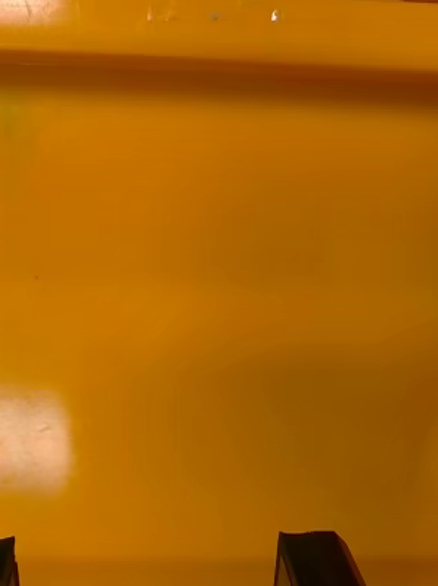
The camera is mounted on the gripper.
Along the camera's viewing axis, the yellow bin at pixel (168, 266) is 0.226 m out.
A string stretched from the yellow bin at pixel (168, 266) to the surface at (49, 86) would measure 0.079 m.
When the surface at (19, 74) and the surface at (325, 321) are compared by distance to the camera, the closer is the surface at (19, 74).
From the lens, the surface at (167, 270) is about 0.226 m away.
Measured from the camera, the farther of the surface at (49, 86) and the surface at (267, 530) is the surface at (267, 530).
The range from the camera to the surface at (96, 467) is 0.258 m.
